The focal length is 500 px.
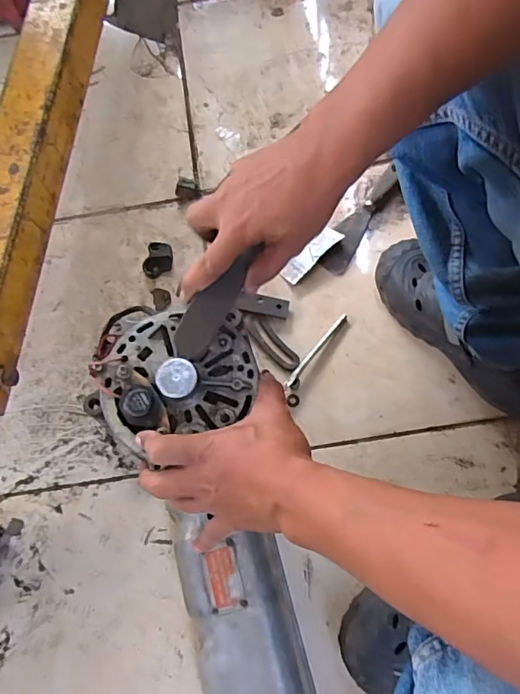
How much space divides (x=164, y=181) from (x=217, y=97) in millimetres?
178

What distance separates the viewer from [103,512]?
24.91 inches

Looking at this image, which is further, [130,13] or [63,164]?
[130,13]

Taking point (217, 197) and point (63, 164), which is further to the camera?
point (63, 164)

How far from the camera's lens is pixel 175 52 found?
2.872ft

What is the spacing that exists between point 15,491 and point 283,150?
0.556 meters

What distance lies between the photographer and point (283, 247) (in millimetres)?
371

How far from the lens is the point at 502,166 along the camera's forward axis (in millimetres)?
363

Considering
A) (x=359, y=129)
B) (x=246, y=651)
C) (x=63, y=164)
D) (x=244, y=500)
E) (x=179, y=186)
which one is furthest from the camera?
(x=179, y=186)

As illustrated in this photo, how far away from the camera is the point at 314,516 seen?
0.997 feet

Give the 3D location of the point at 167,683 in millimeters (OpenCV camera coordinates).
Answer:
(-106, 384, 570)

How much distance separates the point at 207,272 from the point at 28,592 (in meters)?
0.482

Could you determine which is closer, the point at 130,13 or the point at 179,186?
the point at 179,186

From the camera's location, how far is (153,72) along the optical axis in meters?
0.858

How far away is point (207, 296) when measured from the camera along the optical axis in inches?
15.92

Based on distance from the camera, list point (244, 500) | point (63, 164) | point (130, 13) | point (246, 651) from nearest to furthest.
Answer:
point (244, 500)
point (246, 651)
point (63, 164)
point (130, 13)

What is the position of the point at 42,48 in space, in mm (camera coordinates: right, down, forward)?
(-284, -391, 653)

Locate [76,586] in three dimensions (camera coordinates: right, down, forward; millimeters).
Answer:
(-222, 290, 605)

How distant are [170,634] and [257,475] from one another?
1.173ft

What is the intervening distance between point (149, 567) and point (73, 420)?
0.216 meters

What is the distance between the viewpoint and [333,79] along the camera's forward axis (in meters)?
0.832

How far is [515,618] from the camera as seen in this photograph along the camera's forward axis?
0.195 metres

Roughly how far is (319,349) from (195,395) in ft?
0.941
